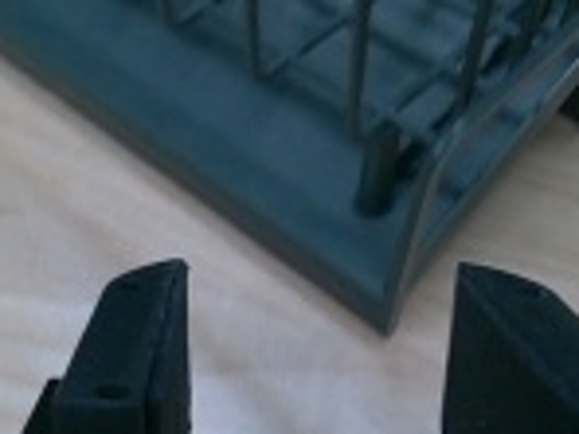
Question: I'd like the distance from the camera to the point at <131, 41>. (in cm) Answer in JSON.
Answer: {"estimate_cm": 23.6}

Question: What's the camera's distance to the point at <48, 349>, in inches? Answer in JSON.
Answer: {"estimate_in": 7.7}

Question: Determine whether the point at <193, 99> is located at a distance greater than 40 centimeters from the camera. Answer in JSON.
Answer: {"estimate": false}

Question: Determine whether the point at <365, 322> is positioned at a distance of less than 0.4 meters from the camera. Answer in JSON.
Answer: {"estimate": true}

